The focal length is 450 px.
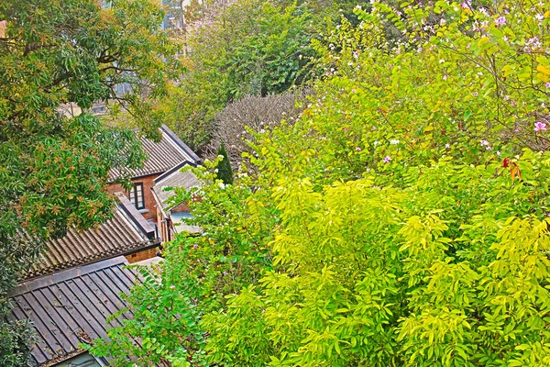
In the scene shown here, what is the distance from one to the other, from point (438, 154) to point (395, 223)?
2176 mm

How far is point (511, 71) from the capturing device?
337 centimetres

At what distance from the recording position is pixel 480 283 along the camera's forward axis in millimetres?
2887

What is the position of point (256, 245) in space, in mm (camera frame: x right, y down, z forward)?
(-244, 803, 5852)

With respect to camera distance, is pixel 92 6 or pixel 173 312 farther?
pixel 92 6

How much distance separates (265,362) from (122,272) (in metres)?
5.11

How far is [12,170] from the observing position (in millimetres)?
5824

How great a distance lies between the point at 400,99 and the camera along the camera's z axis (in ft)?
20.3

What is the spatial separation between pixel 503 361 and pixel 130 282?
6723 mm

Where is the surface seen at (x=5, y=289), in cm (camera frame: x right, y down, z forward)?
(-391, 154, 654)

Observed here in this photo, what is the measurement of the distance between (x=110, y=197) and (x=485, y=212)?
5.03 meters

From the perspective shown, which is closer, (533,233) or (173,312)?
(533,233)

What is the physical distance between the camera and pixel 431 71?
6.64 m

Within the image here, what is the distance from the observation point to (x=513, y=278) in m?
2.64

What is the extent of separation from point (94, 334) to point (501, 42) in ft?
21.9

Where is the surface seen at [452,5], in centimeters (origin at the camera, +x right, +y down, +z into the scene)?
(189, -190, 480)

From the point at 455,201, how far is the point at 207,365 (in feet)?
8.52

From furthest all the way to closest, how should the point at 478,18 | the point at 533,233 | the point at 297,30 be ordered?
the point at 297,30
the point at 478,18
the point at 533,233

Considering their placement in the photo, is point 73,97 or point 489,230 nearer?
point 489,230

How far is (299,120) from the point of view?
26.8 ft

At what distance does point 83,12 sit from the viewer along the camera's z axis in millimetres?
7105

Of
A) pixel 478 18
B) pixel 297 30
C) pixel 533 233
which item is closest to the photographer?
pixel 533 233

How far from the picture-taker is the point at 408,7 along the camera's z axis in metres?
5.05
